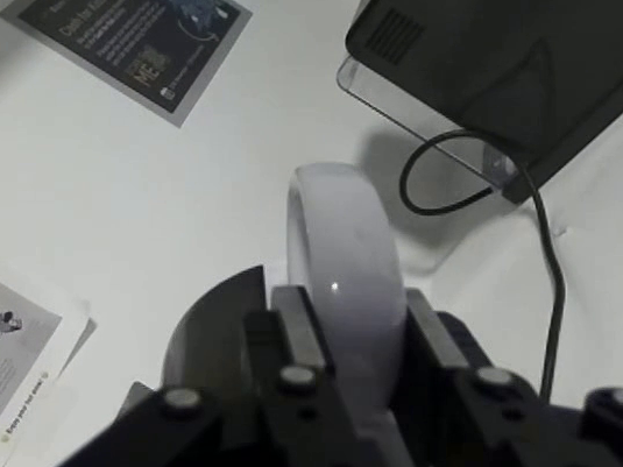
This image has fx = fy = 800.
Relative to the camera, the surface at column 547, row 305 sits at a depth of 0.661 metres.
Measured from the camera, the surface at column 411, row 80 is 0.750 metres away.
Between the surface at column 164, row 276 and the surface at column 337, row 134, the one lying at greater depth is the surface at column 337, row 134.
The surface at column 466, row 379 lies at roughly 0.135 metres from the camera.
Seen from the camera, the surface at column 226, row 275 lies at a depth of 0.748 metres.
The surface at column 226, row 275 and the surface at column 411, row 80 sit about 0.246 metres from each other.
